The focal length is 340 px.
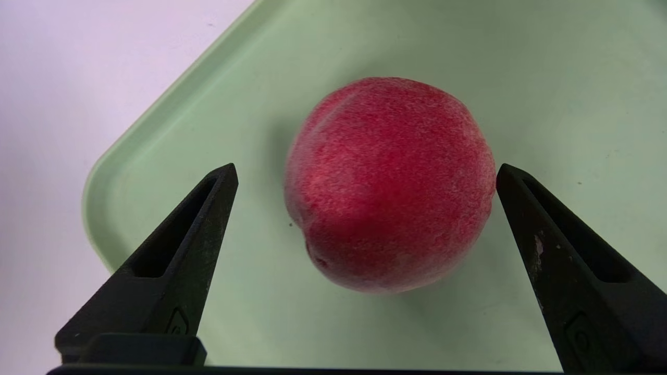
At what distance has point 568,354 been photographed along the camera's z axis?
0.253 feet

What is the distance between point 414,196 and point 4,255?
0.249 m

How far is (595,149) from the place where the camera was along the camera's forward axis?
13.9cm

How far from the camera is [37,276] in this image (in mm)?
196

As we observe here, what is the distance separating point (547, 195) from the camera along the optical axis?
96mm

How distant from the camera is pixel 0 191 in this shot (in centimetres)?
20.1

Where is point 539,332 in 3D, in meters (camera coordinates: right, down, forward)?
(0.086, 0.061, 0.143)

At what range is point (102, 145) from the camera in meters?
0.188

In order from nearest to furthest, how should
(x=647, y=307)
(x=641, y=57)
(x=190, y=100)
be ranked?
1. (x=647, y=307)
2. (x=641, y=57)
3. (x=190, y=100)

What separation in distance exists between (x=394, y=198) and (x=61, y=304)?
8.38 inches

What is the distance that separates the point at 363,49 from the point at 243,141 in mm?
74

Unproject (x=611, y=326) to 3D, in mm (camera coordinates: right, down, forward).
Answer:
(53, 26, 64)

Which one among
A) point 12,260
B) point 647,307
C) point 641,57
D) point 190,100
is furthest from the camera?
point 12,260

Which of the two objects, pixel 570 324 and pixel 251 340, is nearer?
pixel 570 324

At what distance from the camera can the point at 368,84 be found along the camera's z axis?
0.319ft

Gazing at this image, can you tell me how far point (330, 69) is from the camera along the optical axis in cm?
16.2

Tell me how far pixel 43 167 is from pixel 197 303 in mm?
180

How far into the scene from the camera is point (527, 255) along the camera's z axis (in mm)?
97

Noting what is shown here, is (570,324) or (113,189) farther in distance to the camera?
(113,189)

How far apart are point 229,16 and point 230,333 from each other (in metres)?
0.163

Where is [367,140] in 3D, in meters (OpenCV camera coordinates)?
(0.008, -0.013, 0.087)

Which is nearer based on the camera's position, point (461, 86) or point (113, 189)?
point (461, 86)

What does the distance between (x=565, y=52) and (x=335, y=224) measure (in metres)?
0.130
